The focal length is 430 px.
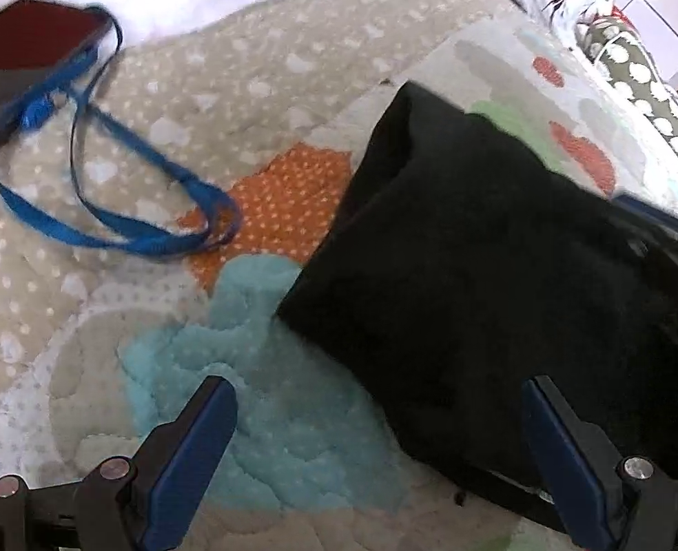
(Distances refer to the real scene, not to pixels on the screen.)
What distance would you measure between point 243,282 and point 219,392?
0.05 metres

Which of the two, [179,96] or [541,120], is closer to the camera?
[179,96]

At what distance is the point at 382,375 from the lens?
0.460 ft

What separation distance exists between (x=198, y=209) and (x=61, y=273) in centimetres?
5.6

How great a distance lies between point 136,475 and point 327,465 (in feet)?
0.23

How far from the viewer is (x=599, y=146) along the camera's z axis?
378 millimetres

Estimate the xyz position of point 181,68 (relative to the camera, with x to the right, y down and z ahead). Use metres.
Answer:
(-0.080, -0.102, 0.184)

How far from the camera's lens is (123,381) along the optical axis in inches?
4.30

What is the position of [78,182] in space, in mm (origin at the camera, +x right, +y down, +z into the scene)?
(-95, -32, 131)

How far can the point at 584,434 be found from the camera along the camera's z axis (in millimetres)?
78

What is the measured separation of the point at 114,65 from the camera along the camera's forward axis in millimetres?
166

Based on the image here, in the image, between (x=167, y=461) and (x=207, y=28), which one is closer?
(x=167, y=461)

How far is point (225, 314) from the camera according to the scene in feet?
0.44

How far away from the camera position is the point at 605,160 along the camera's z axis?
367 mm

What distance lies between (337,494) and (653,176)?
1.765 feet

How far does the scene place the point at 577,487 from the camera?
0.07 meters

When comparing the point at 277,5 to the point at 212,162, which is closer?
the point at 212,162

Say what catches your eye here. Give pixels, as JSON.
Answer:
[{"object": "pants", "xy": [466, 255]}]
